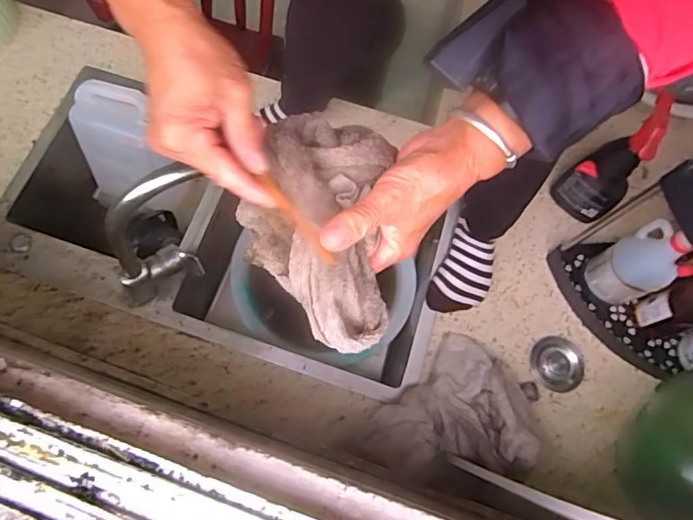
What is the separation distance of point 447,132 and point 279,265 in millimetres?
147

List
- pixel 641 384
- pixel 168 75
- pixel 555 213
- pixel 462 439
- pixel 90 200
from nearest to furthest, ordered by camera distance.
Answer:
pixel 168 75 < pixel 462 439 < pixel 641 384 < pixel 555 213 < pixel 90 200

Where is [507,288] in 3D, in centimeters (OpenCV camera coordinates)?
(26.1, 4.4, 88.9)

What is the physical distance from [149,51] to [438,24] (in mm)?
1831

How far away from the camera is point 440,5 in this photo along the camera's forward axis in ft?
6.282

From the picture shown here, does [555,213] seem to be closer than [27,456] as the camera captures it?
No

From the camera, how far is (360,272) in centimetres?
36.4

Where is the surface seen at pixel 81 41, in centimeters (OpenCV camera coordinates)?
(-52.0, -42.9, 99.6)

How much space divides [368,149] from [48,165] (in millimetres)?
816

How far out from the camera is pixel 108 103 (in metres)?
0.916

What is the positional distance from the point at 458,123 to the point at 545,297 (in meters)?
0.602

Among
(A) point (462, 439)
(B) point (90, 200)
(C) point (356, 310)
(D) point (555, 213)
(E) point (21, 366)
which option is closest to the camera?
(C) point (356, 310)

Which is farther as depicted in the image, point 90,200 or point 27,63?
point 90,200

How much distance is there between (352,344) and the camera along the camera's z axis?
1.219 feet

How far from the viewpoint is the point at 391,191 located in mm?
339

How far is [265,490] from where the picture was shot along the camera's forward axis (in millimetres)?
410

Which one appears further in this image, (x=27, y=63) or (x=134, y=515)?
(x=27, y=63)

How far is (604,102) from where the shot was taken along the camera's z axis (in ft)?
1.028

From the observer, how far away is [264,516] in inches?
15.39

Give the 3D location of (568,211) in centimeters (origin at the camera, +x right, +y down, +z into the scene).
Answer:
(37.7, -8.5, 92.6)

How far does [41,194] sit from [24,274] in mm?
184

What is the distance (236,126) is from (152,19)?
0.079 m

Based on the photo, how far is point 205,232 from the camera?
0.892 metres
